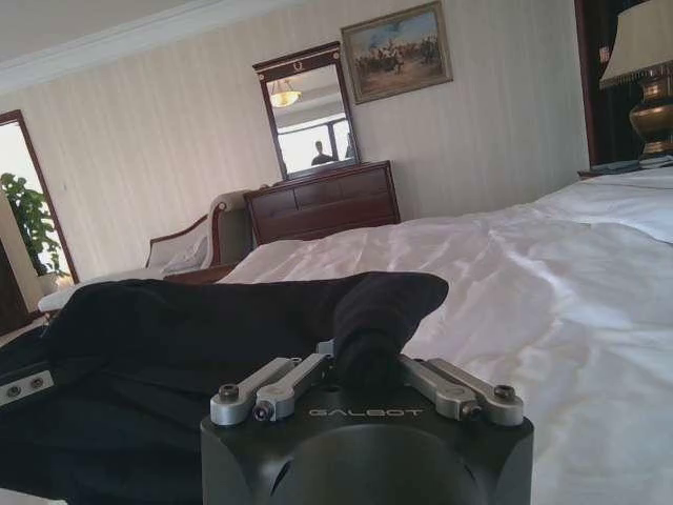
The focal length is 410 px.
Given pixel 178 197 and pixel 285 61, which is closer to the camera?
pixel 285 61

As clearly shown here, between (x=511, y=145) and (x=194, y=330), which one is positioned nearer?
(x=194, y=330)

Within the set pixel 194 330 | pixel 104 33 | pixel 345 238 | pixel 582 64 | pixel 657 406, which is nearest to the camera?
pixel 194 330

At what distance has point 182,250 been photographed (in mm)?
3299

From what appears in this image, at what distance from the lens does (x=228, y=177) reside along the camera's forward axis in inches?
146.45

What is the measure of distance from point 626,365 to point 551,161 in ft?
10.982

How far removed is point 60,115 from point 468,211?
12.509 ft

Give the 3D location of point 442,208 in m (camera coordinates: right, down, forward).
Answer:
(0.944, -0.408, 3.528)

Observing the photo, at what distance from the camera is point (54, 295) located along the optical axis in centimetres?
342.7

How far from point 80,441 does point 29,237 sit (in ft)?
17.977

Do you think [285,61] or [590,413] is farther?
[285,61]

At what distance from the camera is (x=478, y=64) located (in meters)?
3.240

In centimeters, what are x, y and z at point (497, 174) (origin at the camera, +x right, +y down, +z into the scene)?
(137.5, -68.2, 339.9)

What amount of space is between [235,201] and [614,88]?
9.531 ft

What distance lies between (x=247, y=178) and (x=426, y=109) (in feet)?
5.399

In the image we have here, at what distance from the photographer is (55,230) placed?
14.708 ft

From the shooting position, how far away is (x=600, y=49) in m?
2.942

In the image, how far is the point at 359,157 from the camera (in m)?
3.532

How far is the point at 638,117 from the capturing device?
2.057 metres

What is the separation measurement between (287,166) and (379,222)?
1015 millimetres

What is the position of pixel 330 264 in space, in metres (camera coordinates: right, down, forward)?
(-0.003, 0.023, 1.141)

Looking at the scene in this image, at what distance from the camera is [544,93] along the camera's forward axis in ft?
10.531

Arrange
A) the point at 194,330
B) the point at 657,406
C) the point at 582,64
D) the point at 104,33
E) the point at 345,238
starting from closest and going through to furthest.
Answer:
the point at 194,330 → the point at 657,406 → the point at 345,238 → the point at 582,64 → the point at 104,33
